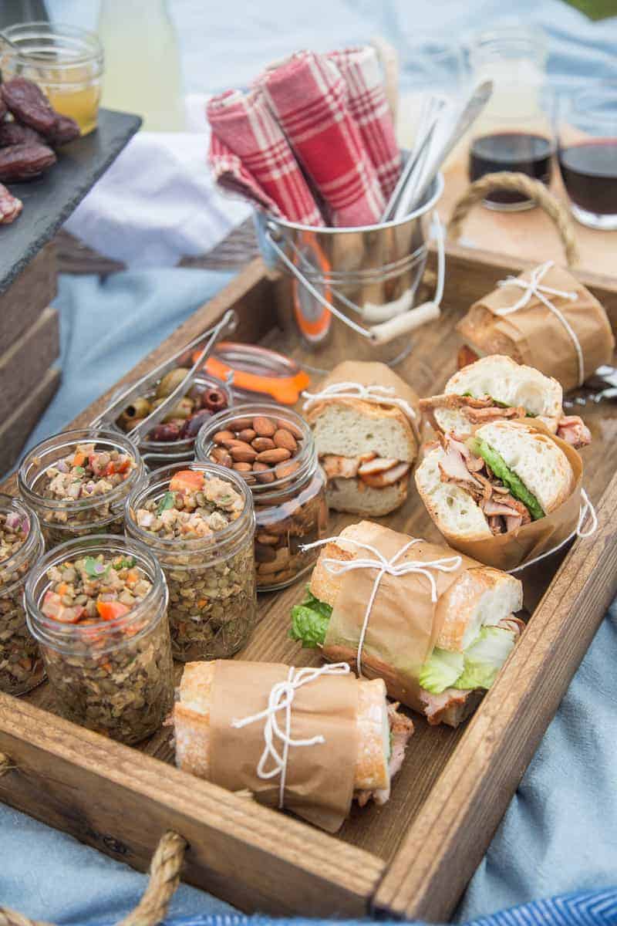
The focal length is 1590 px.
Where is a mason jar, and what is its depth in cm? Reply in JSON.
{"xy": [106, 651], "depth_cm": 83.0}
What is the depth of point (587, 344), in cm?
111.7
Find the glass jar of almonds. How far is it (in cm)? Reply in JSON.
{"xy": [273, 484], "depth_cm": 95.0}
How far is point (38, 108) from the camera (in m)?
1.09
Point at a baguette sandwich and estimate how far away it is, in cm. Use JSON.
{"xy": [367, 735], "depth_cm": 83.3}
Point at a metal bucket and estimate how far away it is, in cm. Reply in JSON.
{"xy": [355, 283], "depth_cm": 114.9}
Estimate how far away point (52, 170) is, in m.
1.10
